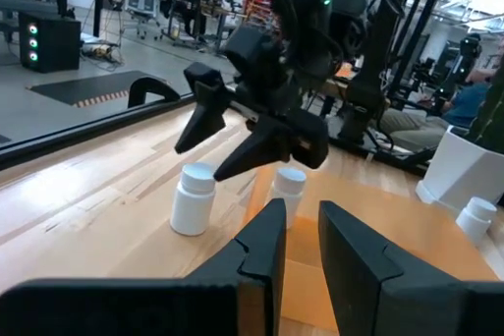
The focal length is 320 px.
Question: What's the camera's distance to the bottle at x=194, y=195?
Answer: Estimated at 313 millimeters.

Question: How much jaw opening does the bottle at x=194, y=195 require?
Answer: About 37 millimeters, judging by the image.

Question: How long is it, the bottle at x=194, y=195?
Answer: My estimate is 78 millimeters.

